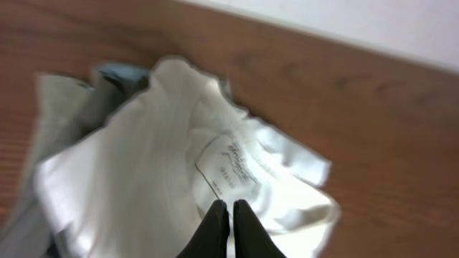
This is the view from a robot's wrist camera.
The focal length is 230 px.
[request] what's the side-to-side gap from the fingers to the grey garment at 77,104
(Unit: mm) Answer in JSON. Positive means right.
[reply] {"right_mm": -166}
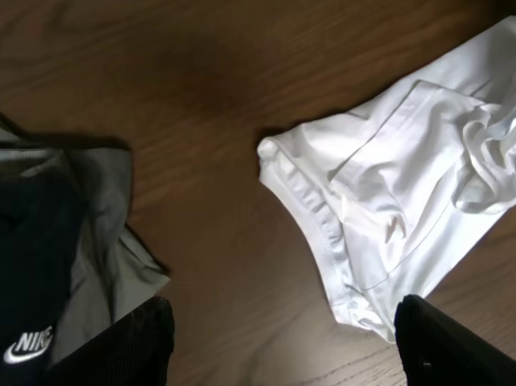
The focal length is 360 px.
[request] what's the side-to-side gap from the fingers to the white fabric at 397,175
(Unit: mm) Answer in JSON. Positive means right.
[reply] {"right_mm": 122}
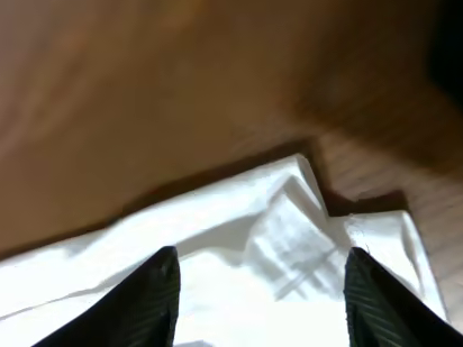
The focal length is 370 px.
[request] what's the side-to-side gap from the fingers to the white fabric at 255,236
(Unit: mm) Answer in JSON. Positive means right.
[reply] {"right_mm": -3}
